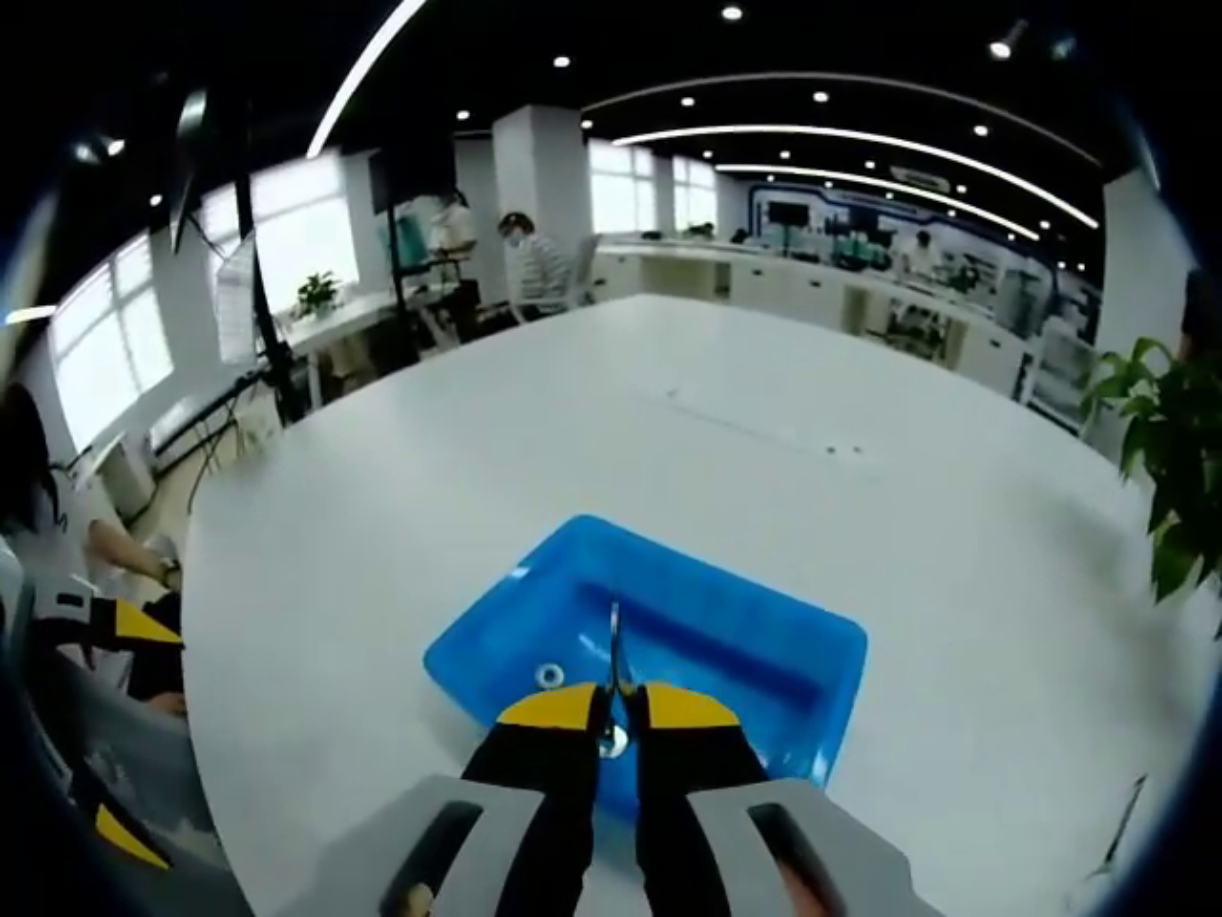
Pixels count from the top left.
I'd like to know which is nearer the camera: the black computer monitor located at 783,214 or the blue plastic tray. I'd say the blue plastic tray.
